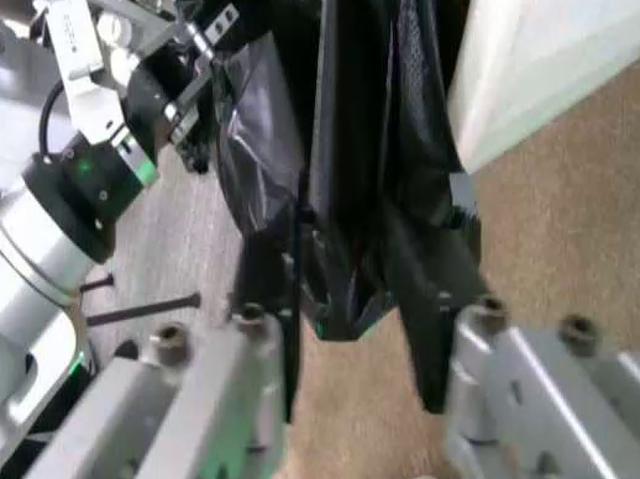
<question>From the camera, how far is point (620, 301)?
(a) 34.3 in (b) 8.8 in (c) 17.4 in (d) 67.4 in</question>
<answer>(c) 17.4 in</answer>
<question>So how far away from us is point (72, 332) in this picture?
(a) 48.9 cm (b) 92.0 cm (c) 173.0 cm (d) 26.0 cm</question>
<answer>(d) 26.0 cm</answer>
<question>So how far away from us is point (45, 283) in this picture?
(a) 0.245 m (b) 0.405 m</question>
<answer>(a) 0.245 m</answer>
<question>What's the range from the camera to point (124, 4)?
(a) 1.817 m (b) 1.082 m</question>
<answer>(b) 1.082 m</answer>
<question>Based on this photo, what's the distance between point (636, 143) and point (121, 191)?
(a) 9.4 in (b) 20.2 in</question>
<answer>(b) 20.2 in</answer>
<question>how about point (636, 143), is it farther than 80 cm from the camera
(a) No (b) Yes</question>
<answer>(a) No</answer>
